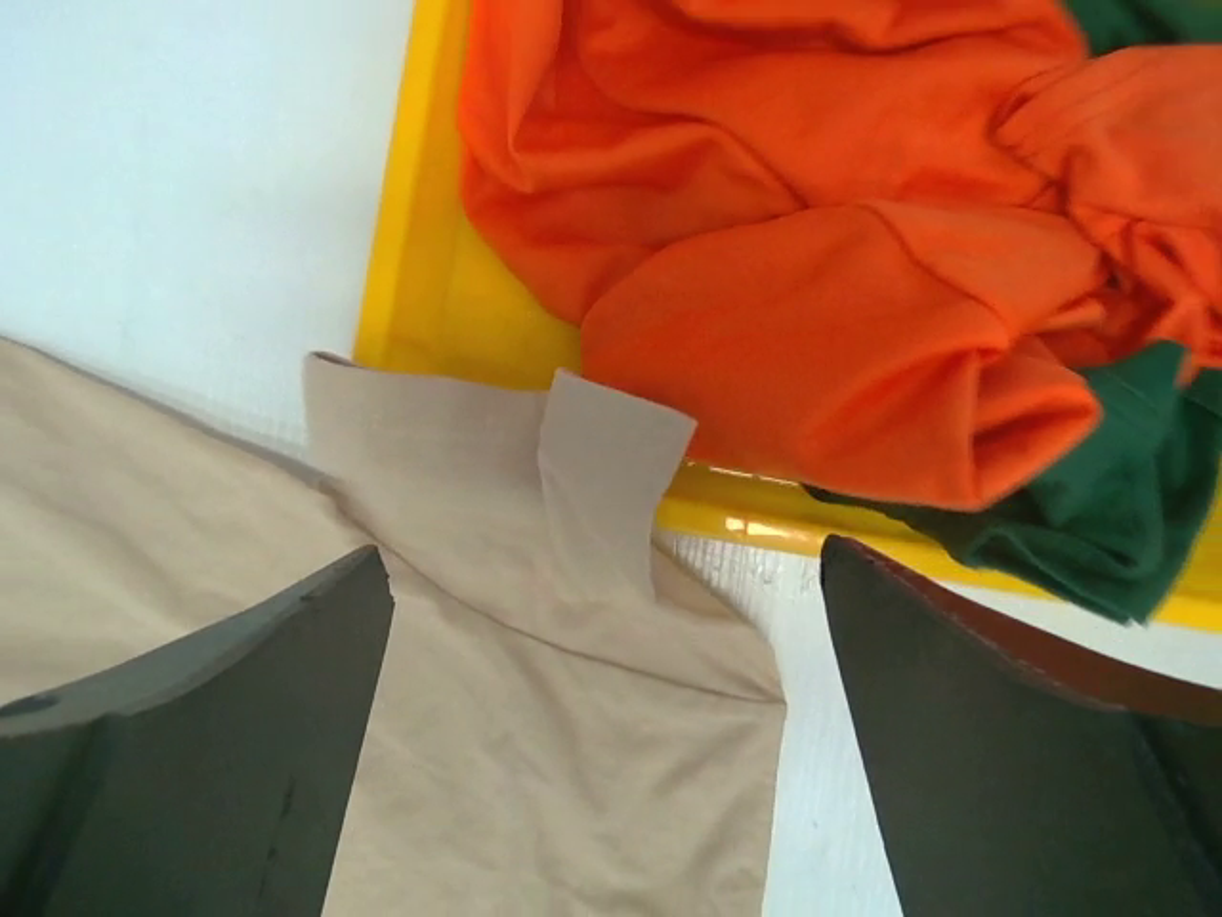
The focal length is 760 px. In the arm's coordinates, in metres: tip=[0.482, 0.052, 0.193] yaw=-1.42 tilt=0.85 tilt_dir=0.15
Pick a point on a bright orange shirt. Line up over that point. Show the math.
Bright orange shirt: at (821, 230)
Going straight down, the gripper lands at: (606, 507)
Offset right in the picture ≈ 0.073 m
Offset up in the picture ≈ 0.092 m
Picture right, in the arm's axes = (cos(yaw), sin(yaw)) = (cos(-1.42), sin(-1.42)) = (0.150, -0.989)
Picture up, in the arm's axes = (-sin(yaw), cos(yaw)) = (0.989, 0.150)
Move = offset right × picture right + offset up × picture up = 0.073 × (0.150, -0.989) + 0.092 × (0.989, 0.150) = (0.102, -0.058) m
New position = tip + move = (0.482, 0.052) + (0.102, -0.058) = (0.584, -0.006) m
Distance to move = √(0.102² + (-0.058)²) = 0.117 m
Lined up to begin with (within 0.02 m)? 0.117 ≥ 0.02, so no
